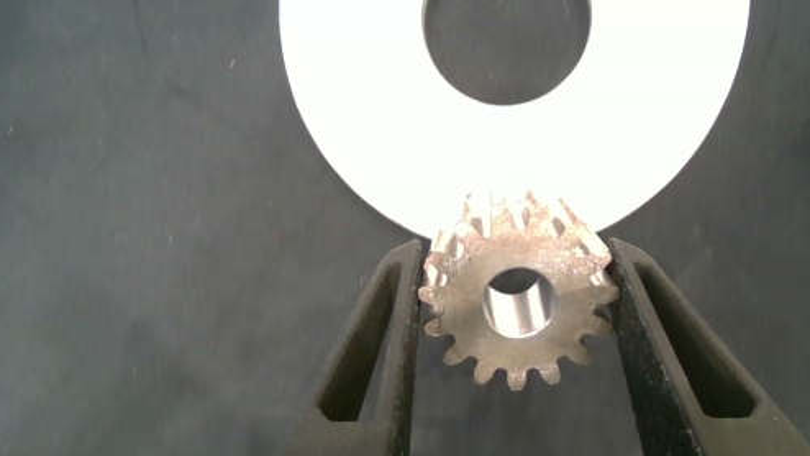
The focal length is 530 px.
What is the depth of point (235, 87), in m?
0.175
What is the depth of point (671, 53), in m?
0.152
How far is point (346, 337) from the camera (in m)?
0.090
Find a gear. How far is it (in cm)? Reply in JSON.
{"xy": [509, 323], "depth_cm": 11.5}
